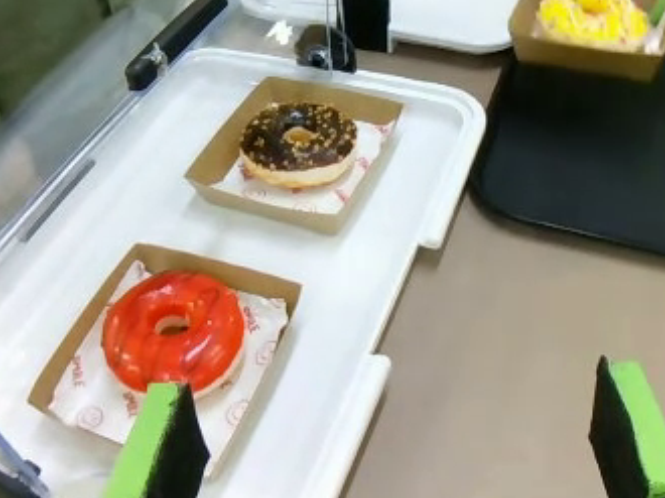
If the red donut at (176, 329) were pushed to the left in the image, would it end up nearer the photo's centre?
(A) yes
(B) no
B
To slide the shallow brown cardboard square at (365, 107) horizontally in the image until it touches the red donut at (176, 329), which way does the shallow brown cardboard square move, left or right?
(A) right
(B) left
B
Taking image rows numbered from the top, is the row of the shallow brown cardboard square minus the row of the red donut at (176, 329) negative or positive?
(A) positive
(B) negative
B
